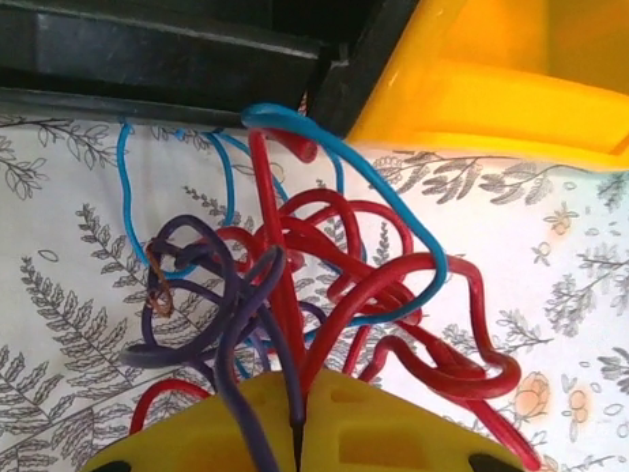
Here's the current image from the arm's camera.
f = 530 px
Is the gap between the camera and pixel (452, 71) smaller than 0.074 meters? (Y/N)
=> N
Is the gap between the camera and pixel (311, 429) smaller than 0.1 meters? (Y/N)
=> Y
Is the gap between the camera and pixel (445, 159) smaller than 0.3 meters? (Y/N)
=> Y
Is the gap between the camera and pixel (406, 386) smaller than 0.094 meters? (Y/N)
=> N
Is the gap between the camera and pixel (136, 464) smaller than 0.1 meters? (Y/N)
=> Y
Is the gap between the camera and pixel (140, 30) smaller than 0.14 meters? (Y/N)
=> Y
